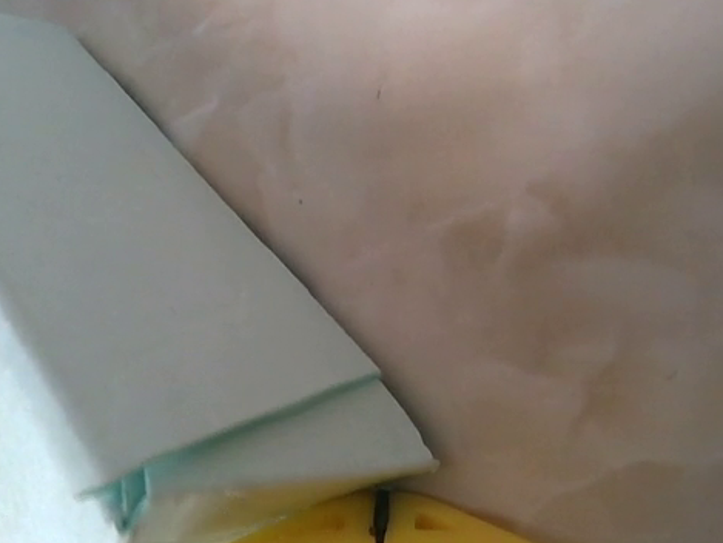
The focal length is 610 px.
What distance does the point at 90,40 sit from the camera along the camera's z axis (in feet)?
0.412

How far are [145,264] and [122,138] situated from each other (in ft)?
0.103

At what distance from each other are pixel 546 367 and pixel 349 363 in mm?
26

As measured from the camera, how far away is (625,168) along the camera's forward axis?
61mm

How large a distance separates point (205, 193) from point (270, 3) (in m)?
0.030

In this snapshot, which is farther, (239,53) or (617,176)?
(239,53)

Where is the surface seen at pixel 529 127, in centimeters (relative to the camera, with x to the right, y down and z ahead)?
(1.8, -1.6, 6.7)

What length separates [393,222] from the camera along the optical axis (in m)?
0.082

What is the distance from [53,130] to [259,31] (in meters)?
0.034

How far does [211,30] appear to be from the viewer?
9.9 cm

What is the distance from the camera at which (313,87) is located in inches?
3.43

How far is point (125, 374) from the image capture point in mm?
63

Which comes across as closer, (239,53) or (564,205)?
(564,205)

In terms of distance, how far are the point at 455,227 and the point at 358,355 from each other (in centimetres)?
2.3

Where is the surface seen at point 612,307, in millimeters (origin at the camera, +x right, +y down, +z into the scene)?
(27, 4, 64)

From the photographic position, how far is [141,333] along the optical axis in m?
0.067

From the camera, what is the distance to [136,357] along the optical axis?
2.56 inches

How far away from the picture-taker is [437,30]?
2.85 inches

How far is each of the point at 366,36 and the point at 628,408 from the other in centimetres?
5.5

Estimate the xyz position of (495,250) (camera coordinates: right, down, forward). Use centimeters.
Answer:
(1.6, -0.2, 7.2)
